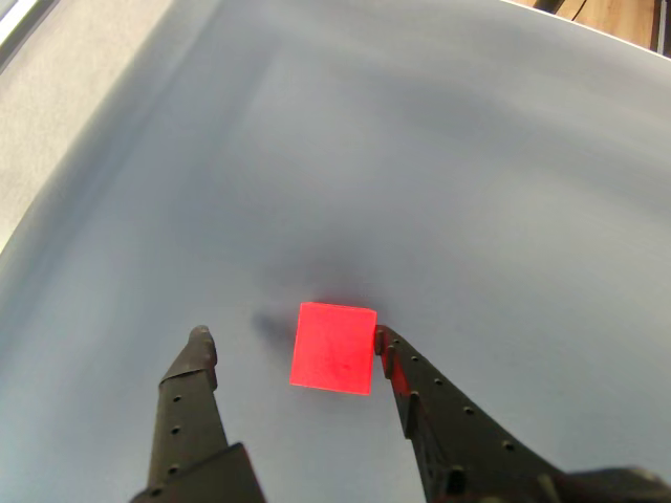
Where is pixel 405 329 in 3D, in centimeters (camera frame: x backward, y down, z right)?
(-15.6, 4.7, 4.7)

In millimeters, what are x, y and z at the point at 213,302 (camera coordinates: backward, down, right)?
(-158, 31, -70)

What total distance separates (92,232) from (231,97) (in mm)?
125

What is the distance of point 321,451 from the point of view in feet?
0.478

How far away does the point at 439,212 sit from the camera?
16.6 cm

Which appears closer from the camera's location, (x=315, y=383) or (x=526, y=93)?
(x=315, y=383)

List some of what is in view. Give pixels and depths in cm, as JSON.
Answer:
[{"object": "dark grey mat", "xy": [503, 189], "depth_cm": 16.9}, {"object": "small bright red cube", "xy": [334, 347], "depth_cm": 12.3}]

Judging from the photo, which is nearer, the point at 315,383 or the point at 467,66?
the point at 315,383

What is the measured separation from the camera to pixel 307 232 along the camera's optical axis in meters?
0.164

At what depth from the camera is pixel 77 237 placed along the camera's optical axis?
0.532ft

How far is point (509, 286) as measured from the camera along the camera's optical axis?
16.0 cm

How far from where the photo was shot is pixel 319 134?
17.3 centimetres

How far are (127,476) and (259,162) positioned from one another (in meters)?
0.200

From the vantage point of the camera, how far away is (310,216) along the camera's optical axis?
6.52 inches

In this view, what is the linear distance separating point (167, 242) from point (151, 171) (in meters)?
0.050

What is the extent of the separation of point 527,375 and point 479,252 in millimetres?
78

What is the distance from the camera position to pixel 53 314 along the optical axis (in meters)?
0.155
